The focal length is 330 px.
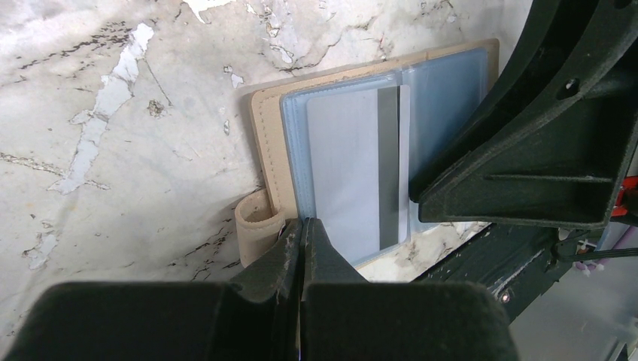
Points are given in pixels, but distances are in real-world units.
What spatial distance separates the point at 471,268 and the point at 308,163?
0.594ft

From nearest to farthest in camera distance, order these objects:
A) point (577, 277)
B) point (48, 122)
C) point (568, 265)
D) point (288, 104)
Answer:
point (48, 122), point (288, 104), point (568, 265), point (577, 277)

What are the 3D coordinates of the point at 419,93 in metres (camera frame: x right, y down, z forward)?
(0.050, -0.046, 0.166)

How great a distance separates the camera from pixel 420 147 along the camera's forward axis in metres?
0.176

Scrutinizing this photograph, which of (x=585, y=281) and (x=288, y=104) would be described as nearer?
(x=288, y=104)

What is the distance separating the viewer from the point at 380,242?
0.178 meters

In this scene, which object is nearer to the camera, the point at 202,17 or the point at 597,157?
the point at 202,17

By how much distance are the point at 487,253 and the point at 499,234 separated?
0.020 metres

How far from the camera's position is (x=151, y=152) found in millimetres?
114

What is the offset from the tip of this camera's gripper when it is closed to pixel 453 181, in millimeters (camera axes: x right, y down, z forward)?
(69, -20, 3)

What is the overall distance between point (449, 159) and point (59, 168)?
16.5 cm

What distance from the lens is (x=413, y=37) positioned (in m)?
0.164

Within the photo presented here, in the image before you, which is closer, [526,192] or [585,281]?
[526,192]

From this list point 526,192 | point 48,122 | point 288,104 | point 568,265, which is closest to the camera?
point 48,122

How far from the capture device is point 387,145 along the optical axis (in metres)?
0.163

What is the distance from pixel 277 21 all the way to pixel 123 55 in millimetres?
56

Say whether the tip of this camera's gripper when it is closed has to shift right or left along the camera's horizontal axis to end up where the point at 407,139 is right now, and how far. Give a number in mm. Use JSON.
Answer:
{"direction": "right", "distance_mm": 51}

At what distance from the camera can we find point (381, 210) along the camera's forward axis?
172mm

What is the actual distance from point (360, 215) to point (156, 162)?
0.096 metres

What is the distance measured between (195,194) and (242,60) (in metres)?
0.054

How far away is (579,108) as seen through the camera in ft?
0.447

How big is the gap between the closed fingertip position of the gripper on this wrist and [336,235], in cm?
2.0

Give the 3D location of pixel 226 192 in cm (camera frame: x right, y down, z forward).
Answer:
(-3.9, 0.4, 13.3)

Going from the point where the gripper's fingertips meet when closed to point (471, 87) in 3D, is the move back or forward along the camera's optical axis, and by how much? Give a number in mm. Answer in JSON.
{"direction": "forward", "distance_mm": 37}

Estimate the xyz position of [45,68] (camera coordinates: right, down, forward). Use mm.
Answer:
(-81, -34, 94)

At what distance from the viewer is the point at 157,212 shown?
120 millimetres

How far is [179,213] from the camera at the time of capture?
0.125 meters
